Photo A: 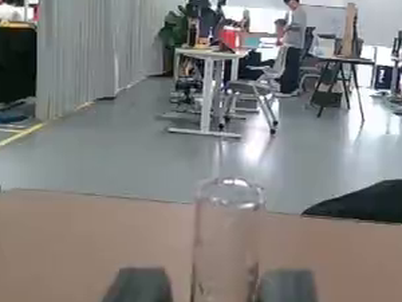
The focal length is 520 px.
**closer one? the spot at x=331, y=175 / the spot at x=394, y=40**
The spot at x=331, y=175.

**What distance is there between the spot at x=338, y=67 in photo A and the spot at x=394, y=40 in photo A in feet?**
Approximately 3.3 feet.

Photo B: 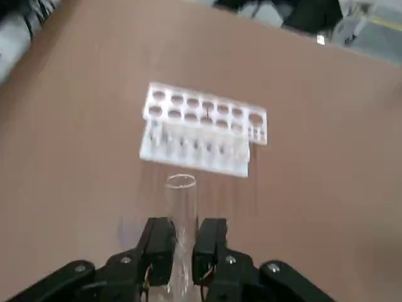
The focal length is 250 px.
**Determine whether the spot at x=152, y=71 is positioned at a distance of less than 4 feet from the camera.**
Yes.

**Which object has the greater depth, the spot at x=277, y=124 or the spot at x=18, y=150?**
The spot at x=277, y=124.

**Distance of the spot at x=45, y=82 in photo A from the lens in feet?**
Approximately 16.0 feet.

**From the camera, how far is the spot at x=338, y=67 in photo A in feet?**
Approximately 21.5 feet.

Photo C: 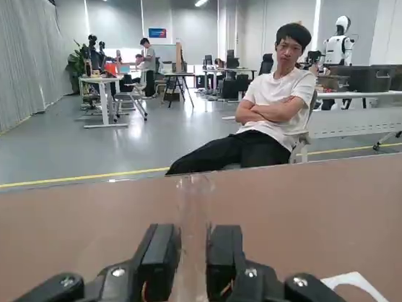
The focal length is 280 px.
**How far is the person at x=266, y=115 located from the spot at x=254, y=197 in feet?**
Approximately 3.7 feet.

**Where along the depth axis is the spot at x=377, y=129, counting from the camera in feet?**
Approximately 8.7 feet.

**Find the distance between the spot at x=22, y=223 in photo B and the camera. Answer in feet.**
Approximately 1.2 feet.

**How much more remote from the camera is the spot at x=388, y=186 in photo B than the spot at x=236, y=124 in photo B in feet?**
Approximately 0.5 feet.

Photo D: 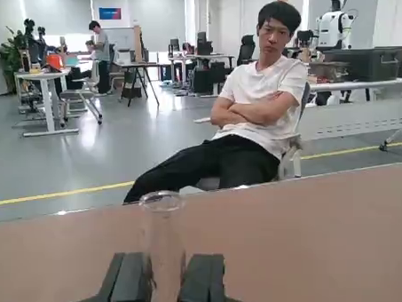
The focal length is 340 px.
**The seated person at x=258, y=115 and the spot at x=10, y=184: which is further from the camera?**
The spot at x=10, y=184.

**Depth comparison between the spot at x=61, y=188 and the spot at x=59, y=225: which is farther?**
The spot at x=61, y=188.

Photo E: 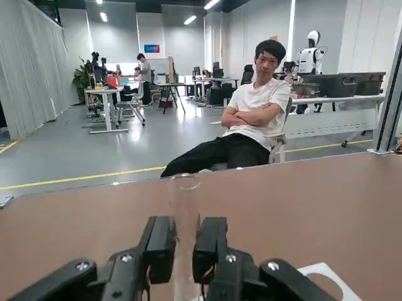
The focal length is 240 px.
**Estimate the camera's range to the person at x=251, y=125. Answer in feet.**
Approximately 5.3 feet.

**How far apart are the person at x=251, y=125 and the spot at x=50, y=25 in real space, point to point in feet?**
Approximately 21.8 feet.

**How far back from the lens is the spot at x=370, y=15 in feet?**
Approximately 11.8 feet.

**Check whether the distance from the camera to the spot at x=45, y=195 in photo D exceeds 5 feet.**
Yes.

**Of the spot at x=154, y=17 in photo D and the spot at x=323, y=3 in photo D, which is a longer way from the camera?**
The spot at x=154, y=17 in photo D.

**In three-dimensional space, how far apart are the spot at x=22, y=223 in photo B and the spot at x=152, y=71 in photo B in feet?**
Approximately 1.3 feet.

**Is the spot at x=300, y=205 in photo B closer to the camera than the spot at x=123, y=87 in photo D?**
Yes.

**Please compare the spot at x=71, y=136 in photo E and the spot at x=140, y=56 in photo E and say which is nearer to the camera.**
The spot at x=71, y=136 in photo E.

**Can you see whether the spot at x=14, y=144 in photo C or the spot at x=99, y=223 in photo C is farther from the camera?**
The spot at x=14, y=144 in photo C.

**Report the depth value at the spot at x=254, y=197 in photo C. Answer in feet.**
Approximately 1.8 feet.

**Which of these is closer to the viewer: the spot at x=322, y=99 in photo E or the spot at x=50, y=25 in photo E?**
The spot at x=322, y=99 in photo E.

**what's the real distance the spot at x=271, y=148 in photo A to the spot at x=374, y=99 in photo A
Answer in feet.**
Approximately 10.6 feet.

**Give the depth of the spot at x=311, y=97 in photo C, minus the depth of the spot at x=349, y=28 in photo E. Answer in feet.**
-7.9 feet.

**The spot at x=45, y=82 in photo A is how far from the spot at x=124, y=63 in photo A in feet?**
Approximately 7.1 feet.

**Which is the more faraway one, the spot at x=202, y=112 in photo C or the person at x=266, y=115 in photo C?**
The spot at x=202, y=112 in photo C.

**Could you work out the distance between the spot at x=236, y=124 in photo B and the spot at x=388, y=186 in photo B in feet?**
Approximately 1.4 feet.

